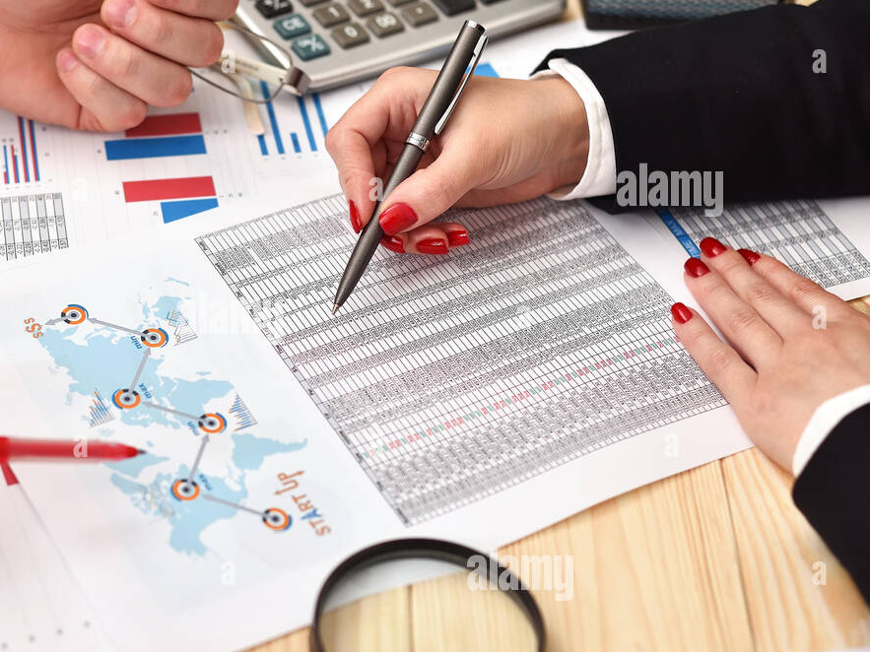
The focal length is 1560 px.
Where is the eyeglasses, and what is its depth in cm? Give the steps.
Location: (253, 68)
Opposite edges: (190, 67), (307, 81)
Apparent size = √((307 − 190)² + (81 − 67)²) = 118 px
True size ≈ 5.3 cm
Distance = focal length × true size / apparent size = 1560 × 5.3 / 118 = 70.1 cm
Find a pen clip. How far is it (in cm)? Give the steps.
Location: (461, 83)
Opposite edges: (435, 134), (486, 33)
Apparent size = √((486 − 435)² + (134 − 33)²) = 113 px
True size ≈ 4.4 cm
Distance = focal length × true size / apparent size = 1560 × 4.4 / 113 = 60.7 cm
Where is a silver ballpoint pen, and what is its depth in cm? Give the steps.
Location: (417, 144)
Opposite edges: (332, 313), (481, 24)
Apparent size = √((481 − 332)² + (313 − 24)²) = 325 px
True size ≈ 12.9 cm
Distance = focal length × true size / apparent size = 1560 × 12.9 / 325 = 61.9 cm
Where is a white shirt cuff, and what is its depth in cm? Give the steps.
Location: (597, 134)
Opposite edges: (573, 63), (600, 194)
Apparent size = √((600 − 573)² + (194 − 63)²) = 134 px
True size ≈ 5.5 cm
Distance = focal length × true size / apparent size = 1560 × 5.5 / 134 = 64.0 cm
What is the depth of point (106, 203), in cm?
64.6
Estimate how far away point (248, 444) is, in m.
0.55
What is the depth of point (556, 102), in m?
0.64
